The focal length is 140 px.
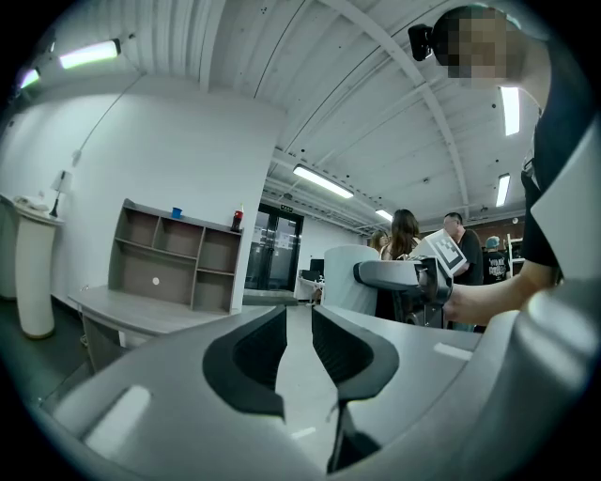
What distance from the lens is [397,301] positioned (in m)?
0.18

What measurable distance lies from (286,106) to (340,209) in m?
2.82

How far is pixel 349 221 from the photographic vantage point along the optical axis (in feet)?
15.03

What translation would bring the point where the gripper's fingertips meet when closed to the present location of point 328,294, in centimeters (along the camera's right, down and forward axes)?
(3.0, 2.4, 7.8)

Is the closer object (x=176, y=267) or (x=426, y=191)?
(x=176, y=267)

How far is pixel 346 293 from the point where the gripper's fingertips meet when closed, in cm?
8.2

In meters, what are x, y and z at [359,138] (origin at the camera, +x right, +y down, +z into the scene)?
(0.820, -1.417, 1.678)

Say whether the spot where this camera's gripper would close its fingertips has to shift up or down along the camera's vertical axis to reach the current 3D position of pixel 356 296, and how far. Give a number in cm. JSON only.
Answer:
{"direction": "down", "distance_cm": 2.1}

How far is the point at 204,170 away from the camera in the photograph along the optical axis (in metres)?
0.94

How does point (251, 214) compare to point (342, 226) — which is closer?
point (251, 214)

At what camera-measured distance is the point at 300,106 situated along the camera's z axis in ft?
4.42

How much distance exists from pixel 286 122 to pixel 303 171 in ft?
2.38

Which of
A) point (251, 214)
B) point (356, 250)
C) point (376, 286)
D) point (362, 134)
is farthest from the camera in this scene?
point (362, 134)

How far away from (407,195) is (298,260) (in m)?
3.22

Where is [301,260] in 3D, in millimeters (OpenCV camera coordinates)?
(24, 632, 4030)

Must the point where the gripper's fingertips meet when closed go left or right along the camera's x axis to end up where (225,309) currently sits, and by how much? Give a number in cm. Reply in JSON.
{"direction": "left", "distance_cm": 55.6}

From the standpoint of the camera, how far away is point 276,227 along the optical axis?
396.4 cm

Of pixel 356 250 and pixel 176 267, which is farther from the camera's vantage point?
pixel 176 267

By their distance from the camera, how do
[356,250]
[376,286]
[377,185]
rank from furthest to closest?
[377,185]
[356,250]
[376,286]

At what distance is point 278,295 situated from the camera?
148.28 inches

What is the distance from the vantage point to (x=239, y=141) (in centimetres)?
110.1

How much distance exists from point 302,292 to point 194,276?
3.55m

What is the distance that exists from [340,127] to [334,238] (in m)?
3.50

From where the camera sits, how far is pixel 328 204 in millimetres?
3538

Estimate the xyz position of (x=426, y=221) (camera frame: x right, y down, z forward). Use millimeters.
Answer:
(4030, -562, 3659)

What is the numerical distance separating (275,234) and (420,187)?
3.68 meters

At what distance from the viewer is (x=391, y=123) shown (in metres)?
1.31
